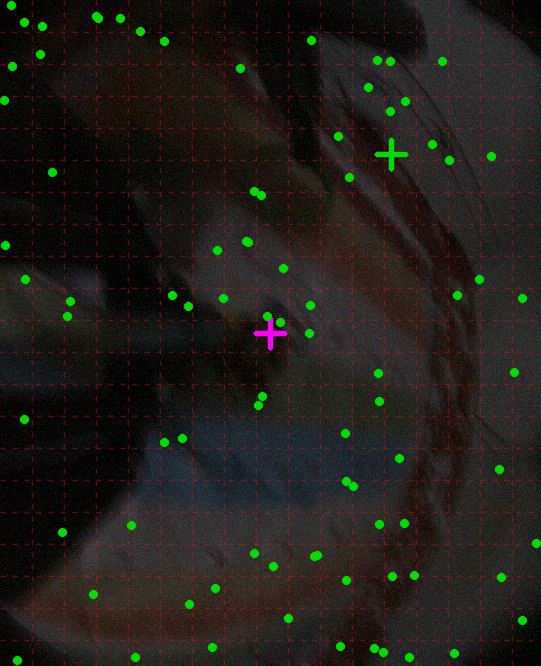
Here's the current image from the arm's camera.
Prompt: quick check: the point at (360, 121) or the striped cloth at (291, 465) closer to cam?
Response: The striped cloth at (291, 465)

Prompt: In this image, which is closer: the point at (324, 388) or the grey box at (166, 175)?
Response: The grey box at (166, 175)

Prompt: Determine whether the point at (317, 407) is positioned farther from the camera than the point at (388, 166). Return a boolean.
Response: False

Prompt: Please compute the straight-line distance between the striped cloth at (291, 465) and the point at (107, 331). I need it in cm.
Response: 26.6 cm

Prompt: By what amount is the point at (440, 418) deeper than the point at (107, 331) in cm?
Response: 43.7 cm

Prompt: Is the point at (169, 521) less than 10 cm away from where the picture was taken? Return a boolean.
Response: False

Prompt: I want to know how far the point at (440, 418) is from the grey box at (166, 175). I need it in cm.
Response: 85.9 cm

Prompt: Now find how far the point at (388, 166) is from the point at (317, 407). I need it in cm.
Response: 68.5 cm

